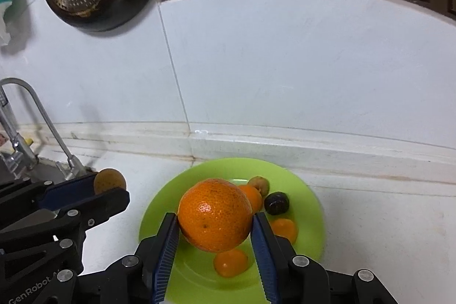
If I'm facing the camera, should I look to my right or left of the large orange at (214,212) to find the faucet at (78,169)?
Right
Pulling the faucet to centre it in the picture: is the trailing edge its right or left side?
Left
